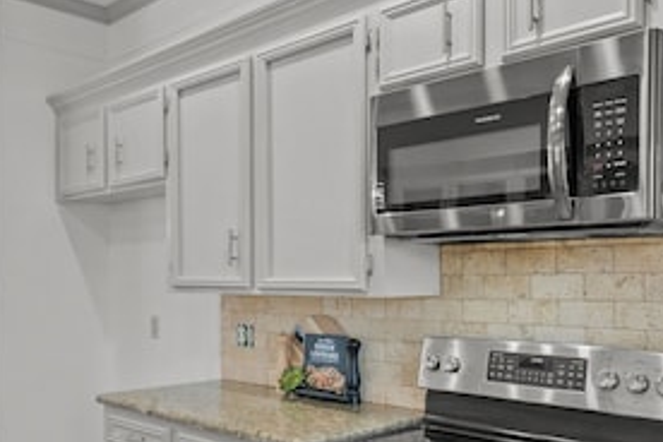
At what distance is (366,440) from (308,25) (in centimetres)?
142

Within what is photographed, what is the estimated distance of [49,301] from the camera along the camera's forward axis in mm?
3726

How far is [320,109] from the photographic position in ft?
8.51

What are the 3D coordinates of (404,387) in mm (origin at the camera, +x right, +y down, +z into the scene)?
(252, 595, 2656)

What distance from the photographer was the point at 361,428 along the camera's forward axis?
230cm

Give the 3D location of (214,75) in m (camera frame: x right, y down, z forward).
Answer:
(-0.47, -0.57, 2.97)

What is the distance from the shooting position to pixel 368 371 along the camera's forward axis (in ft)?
9.13

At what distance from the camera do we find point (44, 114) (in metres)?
3.83

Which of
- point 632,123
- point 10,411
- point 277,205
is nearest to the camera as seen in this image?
point 632,123

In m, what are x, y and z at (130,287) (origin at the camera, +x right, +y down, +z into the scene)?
(-1.09, 0.36, 3.93)

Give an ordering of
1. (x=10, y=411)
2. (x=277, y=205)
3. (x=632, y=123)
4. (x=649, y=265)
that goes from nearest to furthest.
(x=632, y=123), (x=649, y=265), (x=277, y=205), (x=10, y=411)

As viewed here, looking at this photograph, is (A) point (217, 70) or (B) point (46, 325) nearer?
(A) point (217, 70)

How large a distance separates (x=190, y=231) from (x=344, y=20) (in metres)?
1.09

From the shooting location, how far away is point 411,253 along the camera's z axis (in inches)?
97.3

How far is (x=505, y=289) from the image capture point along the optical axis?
243cm

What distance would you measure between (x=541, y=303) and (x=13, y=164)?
2.66 m

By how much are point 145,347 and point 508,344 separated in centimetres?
218

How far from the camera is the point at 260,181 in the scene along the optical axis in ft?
9.11

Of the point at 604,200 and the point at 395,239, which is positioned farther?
the point at 395,239

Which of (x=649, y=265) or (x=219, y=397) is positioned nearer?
(x=649, y=265)

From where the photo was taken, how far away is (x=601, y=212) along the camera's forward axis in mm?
1843

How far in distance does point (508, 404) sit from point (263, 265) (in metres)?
1.00

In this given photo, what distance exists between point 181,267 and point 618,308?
1723mm
